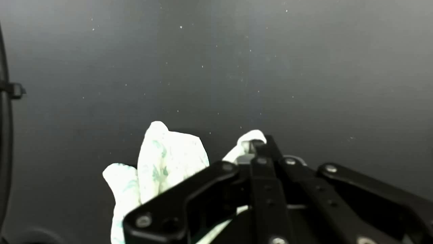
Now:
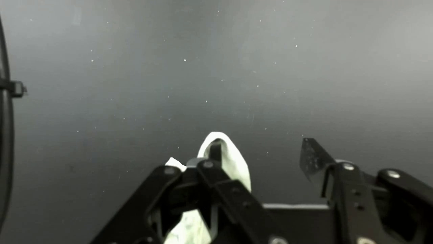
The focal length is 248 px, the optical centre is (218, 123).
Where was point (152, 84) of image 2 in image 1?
[151, 51]
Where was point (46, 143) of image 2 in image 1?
[54, 110]
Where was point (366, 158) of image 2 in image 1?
[352, 117]
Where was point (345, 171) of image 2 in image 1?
on the gripper
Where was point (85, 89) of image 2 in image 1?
[88, 57]
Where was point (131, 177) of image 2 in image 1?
[135, 140]
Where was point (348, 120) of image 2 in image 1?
[335, 82]
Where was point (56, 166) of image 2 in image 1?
[64, 131]
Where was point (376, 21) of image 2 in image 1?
out of view
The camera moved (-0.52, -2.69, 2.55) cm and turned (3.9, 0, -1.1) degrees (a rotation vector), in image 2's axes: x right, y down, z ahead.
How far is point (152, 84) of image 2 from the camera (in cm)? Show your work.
Match in image 1: (151, 51)
Lens distortion: small
With the camera's turn undone = (151, 51) rotated by (-3.9, 0, 1.1) degrees = (153, 68)
Shift in y = 68 - 84 = -16 px
Pixels from centre = 68 - 123 = -55 px
Depth = (focal length * move down - pixels from centre * move ahead) / shift = (248 * (-2.69) - (-55) * 2.55) / (-16) = (-667.12 - (-140.25)) / (-16) = -526.87 / (-16) = 32.9 cm
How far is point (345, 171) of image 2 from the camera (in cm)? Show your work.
Match in image 1: it moves with the camera, so can't triangulate
Depth by eye ≈ 11.9 cm
